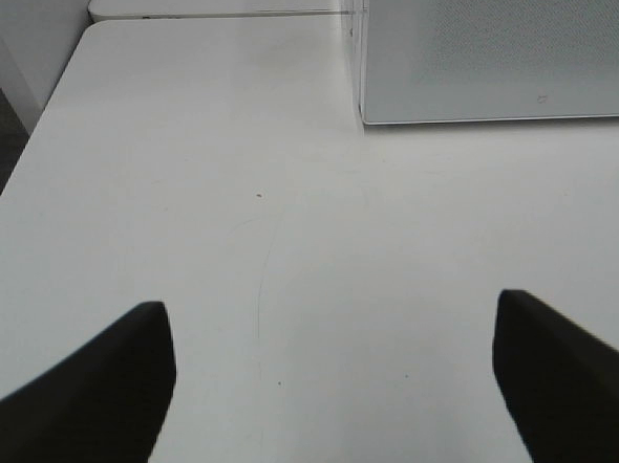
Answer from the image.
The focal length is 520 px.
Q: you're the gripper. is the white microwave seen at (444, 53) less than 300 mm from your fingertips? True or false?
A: False
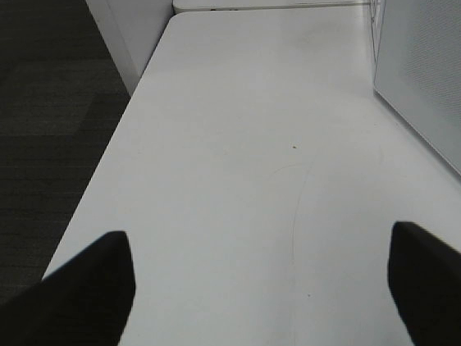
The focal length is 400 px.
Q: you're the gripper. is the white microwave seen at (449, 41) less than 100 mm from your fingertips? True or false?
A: False
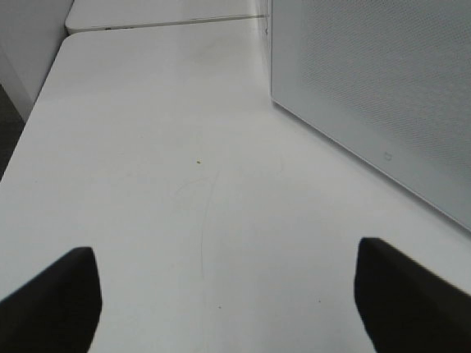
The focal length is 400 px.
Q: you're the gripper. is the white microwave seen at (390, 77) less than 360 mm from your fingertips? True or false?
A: True
